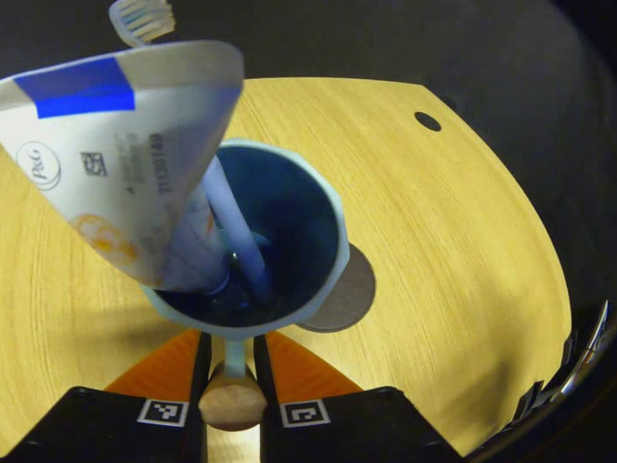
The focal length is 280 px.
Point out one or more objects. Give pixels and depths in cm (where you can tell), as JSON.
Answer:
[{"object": "toothpaste", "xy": [122, 163], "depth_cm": 3.6}, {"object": "coaster", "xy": [351, 296]}, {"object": "toothbrush", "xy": [226, 214]}, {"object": "cup", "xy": [278, 240]}, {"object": "desktop", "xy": [3, 293], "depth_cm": 13.3}]

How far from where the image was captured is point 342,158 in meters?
0.32

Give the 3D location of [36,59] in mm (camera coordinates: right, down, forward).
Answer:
(-295, -234, 135)

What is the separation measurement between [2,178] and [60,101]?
380 mm

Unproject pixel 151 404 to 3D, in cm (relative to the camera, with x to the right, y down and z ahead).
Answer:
(-4.3, 6.6, 6.2)

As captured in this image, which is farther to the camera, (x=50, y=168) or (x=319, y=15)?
(x=319, y=15)

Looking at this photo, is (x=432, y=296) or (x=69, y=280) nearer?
(x=69, y=280)

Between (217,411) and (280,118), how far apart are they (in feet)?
1.12

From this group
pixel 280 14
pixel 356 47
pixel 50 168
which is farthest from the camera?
pixel 356 47

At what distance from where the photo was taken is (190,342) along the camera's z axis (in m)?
0.12

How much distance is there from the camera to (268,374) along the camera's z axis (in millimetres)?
94

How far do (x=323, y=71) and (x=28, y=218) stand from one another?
0.47 m

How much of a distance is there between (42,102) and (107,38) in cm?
31.9

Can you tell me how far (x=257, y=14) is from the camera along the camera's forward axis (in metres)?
0.23

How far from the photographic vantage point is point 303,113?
33.9 cm

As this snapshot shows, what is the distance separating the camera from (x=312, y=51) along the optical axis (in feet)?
1.05

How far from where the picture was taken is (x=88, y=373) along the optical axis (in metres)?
0.14

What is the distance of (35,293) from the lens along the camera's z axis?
0.495 feet
